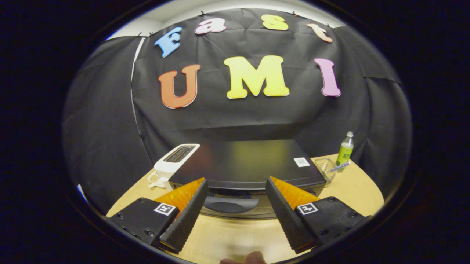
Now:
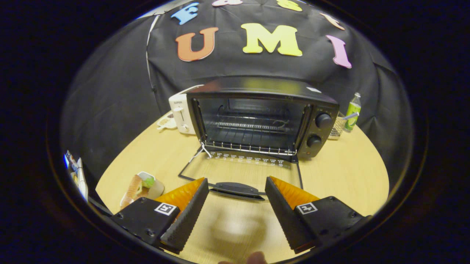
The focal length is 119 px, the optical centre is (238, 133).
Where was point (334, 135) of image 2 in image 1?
[326, 183]
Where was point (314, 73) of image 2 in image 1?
[303, 113]
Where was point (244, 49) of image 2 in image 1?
[228, 94]
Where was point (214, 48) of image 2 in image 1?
[197, 93]
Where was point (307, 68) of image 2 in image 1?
[295, 108]
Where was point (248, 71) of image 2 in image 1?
[233, 121]
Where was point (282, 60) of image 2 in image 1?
[269, 103]
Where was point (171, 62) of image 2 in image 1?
[155, 107]
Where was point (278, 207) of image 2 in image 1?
on the gripper
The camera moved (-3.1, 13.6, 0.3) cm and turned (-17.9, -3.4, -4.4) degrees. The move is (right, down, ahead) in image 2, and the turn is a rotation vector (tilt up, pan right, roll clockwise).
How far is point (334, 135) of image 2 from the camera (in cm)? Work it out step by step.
Same point in image 1: (326, 183)
Lens distortion: too large to triangulate
Depth by eye: about 34.0 cm
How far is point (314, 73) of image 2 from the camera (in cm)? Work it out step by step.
Same point in image 1: (303, 113)
Lens distortion: too large to triangulate
Depth by eye: about 49.9 cm
